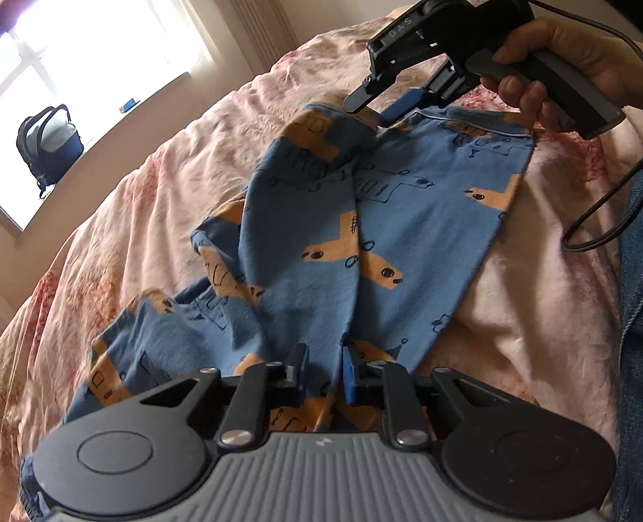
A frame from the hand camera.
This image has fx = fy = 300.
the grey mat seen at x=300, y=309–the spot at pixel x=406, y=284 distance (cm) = Not in view
direct distance the spot at pixel x=152, y=196–the spot at pixel x=357, y=237 (cm) = 31
Euclidean distance the spot at pixel x=233, y=226 to the pink flowered bedcover seen at x=160, y=180 (cm) = 21
